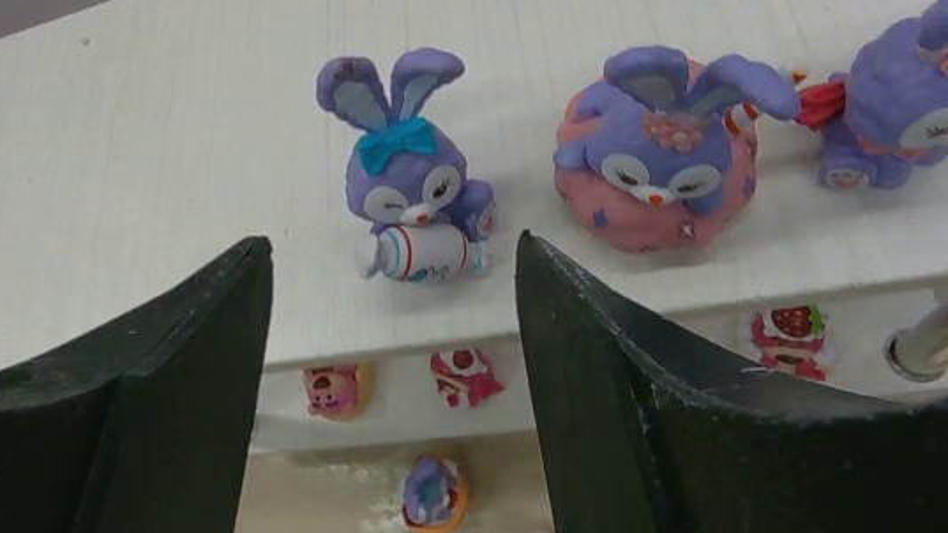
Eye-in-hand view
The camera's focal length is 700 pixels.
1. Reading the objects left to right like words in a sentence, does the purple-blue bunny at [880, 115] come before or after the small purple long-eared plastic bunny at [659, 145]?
After.
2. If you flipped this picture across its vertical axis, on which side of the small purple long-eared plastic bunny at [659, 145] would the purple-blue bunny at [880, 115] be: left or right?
Left.
